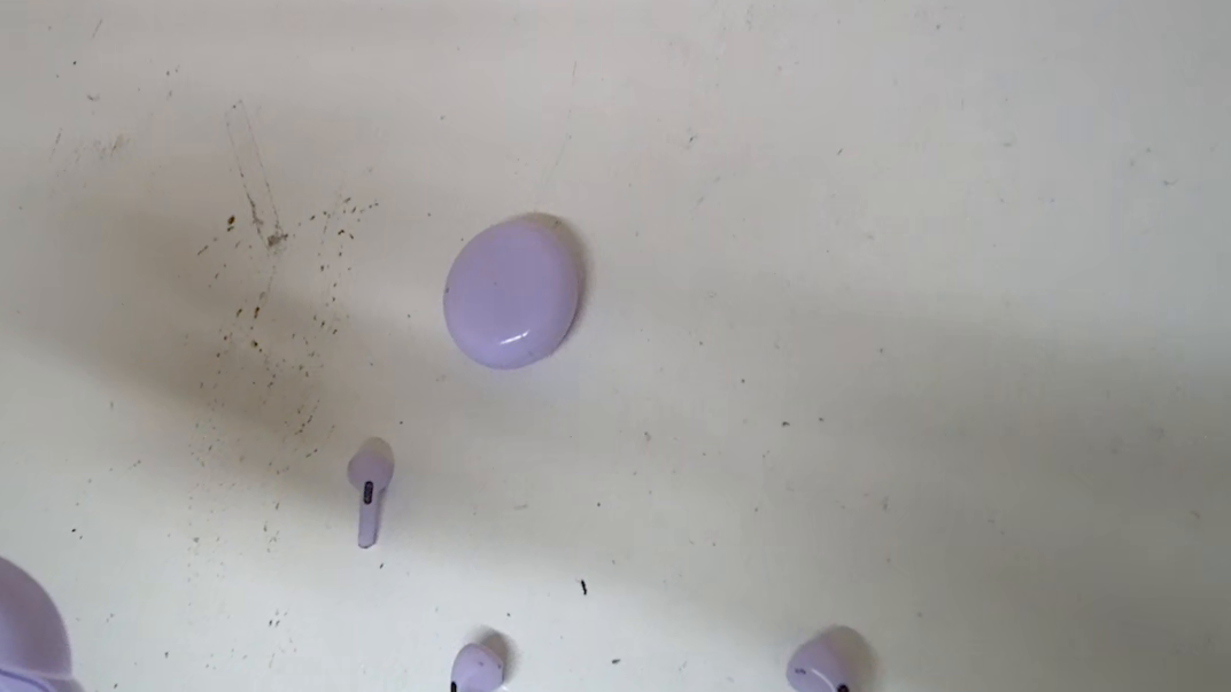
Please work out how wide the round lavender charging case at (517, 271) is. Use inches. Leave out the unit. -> 1.9
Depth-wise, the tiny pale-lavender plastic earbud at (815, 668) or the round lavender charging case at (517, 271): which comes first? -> tiny pale-lavender plastic earbud
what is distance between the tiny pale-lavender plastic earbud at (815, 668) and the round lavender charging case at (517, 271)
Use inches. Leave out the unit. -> 5.8
